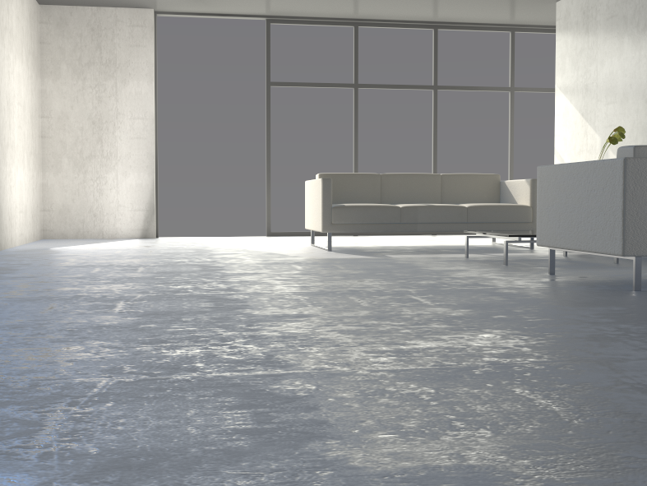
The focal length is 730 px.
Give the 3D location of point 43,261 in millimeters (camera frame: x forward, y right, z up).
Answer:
(4870, -1904, -123)

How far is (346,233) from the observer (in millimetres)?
8526

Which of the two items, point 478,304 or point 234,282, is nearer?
point 478,304

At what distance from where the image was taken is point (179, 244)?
22.2 ft

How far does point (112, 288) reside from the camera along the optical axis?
335 cm

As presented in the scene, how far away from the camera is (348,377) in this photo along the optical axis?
168 centimetres

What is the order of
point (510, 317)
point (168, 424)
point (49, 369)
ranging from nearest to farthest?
point (168, 424) → point (49, 369) → point (510, 317)

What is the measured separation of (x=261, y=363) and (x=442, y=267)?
2.79m

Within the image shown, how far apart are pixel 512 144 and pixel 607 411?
307 inches

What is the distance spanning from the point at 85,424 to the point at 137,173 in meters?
6.84

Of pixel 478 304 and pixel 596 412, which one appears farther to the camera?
pixel 478 304

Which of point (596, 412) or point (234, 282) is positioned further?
point (234, 282)

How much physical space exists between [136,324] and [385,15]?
663 centimetres

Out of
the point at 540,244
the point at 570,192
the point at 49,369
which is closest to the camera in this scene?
the point at 49,369

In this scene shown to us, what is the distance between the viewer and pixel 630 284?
3.61m

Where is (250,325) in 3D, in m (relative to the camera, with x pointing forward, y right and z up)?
(2.36, -0.24, -0.27)

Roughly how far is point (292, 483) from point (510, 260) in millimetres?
4212

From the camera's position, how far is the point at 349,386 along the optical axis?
160 centimetres

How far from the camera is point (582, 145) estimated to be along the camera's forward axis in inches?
289

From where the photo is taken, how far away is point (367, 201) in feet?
21.5

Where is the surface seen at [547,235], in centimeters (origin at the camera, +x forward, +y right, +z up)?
(394, 119, 4)

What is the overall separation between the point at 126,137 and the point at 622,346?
664cm

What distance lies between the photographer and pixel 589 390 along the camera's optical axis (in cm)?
158
